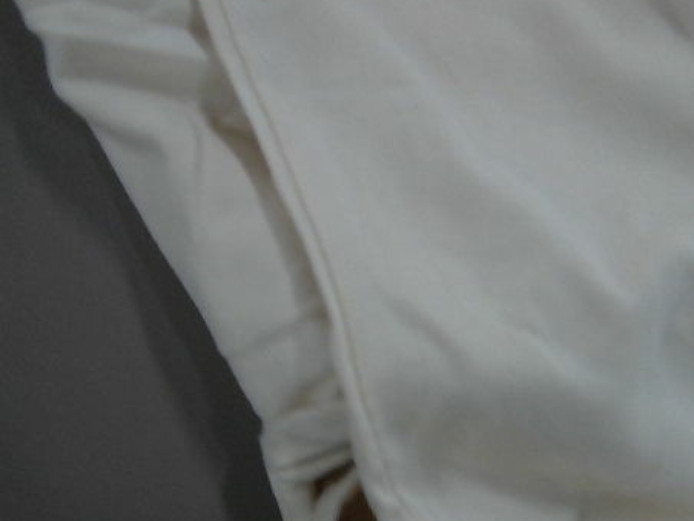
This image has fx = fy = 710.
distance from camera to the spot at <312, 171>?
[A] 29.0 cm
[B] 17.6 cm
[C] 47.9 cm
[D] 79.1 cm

B

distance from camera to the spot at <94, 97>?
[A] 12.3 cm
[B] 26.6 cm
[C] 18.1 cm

C

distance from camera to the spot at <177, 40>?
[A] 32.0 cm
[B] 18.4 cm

B

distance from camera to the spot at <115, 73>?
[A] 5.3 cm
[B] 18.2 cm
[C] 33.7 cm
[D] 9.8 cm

B

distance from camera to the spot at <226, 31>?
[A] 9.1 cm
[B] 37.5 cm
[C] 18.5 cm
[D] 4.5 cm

C

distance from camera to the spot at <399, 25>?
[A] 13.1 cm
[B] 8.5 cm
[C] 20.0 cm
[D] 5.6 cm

C

